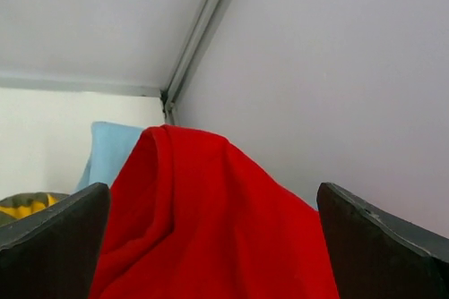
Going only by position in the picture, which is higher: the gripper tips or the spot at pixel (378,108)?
In the picture, the spot at pixel (378,108) appears higher than the gripper tips.
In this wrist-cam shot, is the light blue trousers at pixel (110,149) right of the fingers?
No.
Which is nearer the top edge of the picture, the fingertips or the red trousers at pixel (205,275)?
The fingertips are closer to the top edge than the red trousers at pixel (205,275).
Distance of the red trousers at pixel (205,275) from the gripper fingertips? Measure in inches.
The fingertips are 4.8 inches from the red trousers at pixel (205,275).
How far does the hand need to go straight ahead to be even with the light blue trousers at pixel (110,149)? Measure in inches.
Around 4.6 inches to go.
